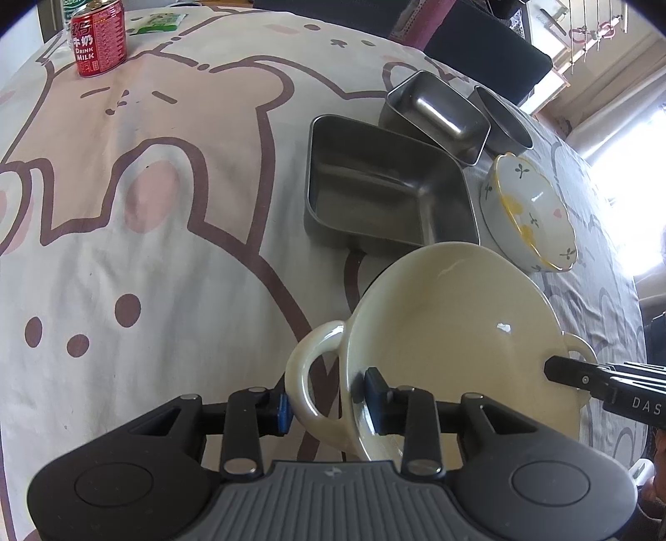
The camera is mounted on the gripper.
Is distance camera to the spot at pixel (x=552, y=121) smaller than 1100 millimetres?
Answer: nope
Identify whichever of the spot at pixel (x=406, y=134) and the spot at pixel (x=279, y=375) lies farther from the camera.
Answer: the spot at pixel (x=406, y=134)
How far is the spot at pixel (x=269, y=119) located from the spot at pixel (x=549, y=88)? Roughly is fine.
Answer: 2476 millimetres
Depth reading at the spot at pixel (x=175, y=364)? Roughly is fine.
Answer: 169 millimetres
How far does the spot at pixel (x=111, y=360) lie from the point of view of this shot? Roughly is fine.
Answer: 155 millimetres
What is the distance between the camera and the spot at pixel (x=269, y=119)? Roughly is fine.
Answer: 242 millimetres
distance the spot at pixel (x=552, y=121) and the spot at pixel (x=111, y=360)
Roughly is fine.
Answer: 3240 millimetres
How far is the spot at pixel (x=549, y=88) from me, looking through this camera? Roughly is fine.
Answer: 1423 millimetres
